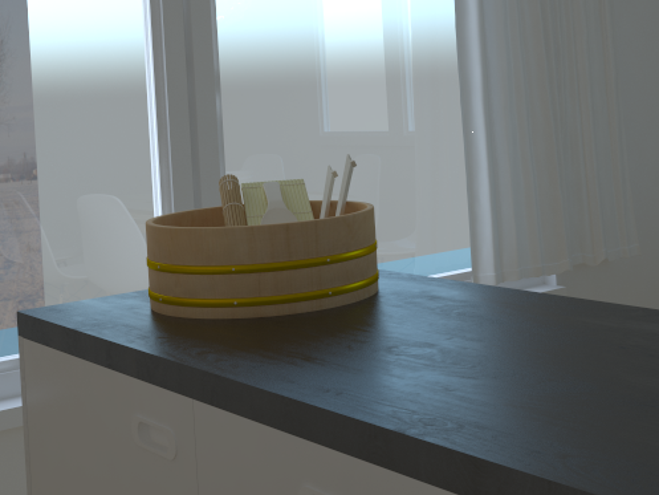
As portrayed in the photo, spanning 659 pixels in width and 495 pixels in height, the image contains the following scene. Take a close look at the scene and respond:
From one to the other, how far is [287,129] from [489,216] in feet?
2.46

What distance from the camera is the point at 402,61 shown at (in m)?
3.83

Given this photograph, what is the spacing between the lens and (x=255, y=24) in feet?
11.5

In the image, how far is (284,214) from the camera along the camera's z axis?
205 centimetres

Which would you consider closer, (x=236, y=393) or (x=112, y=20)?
(x=236, y=393)

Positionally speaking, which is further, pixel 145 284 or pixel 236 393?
pixel 145 284

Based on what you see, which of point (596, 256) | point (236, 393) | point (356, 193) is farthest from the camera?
point (596, 256)

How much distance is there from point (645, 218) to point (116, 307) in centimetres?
291

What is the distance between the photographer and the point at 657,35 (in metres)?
4.41

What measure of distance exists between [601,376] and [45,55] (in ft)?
7.27

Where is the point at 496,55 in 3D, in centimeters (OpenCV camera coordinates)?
(55, -63, 383)

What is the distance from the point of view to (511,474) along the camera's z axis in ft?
3.41

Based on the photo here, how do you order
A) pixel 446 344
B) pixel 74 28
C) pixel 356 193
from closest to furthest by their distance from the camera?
pixel 446 344, pixel 74 28, pixel 356 193

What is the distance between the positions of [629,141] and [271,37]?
1.56m

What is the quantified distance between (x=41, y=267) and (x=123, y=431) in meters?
1.58

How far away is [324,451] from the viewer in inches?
50.5

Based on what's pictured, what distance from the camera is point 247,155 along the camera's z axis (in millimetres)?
3524

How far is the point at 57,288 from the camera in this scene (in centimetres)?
323

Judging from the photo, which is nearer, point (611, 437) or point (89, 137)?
point (611, 437)

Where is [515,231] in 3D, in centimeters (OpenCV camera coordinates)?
(61, -5, 387)

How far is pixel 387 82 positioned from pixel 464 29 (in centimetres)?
31

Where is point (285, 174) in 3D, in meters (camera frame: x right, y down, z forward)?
(-0.13, -0.22, 3.61)

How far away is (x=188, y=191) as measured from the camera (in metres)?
3.39
